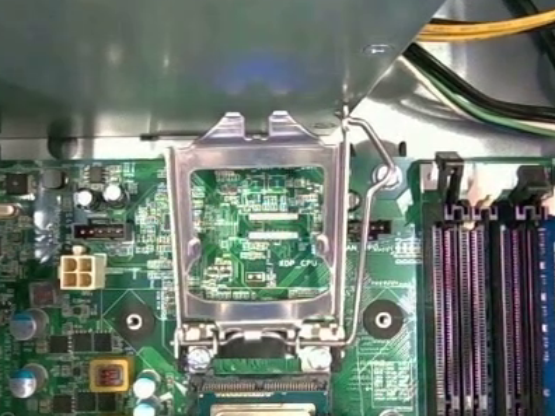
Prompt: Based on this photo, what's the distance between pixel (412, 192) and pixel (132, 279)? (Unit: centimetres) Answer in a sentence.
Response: A string stretched from pixel (412, 192) to pixel (132, 279) would measure 9.0 centimetres.

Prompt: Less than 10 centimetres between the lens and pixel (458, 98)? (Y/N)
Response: N

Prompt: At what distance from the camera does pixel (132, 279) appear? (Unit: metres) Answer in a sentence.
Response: Looking through the camera, pixel (132, 279) is about 0.166 metres away.

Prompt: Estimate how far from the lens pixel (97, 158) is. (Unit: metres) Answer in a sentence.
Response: The distance from the camera to pixel (97, 158) is 0.168 metres.

